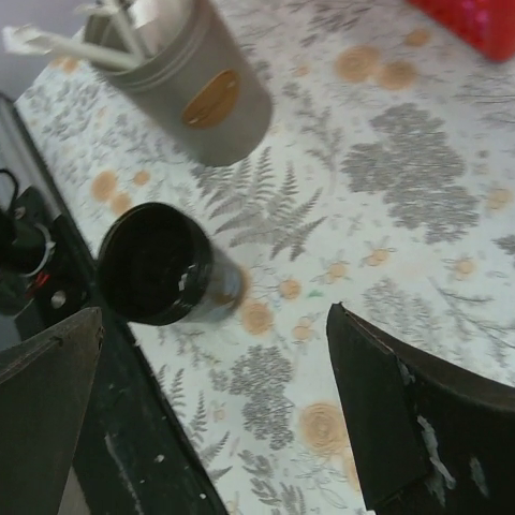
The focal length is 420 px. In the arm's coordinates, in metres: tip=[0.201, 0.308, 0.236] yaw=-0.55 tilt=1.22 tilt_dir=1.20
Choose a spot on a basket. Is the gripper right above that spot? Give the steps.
Basket: at (500, 27)
Spot straight below the gripper: (341, 360)
Error right in the picture ≈ 0.144 m
Error up in the picture ≈ 0.224 m
Picture right, in the arm's axes = (cos(yaw), sin(yaw)) = (cos(-0.55), sin(-0.55)) = (0.853, -0.523)
Picture up, in the arm's axes = (-sin(yaw), cos(yaw)) = (0.523, 0.853)
Move = error right * picture right + error up * picture up = 0.144 * (0.853, -0.523) + 0.224 * (0.523, 0.853) = (0.240, 0.116) m
Goal = tip + move = (0.201, 0.308) + (0.240, 0.116) = (0.441, 0.424) m
Distance to move = sqrt(0.240^2 + 0.116^2) = 0.267 m
Lined up (within 0.02 m)? 0.267 >= 0.02, so no
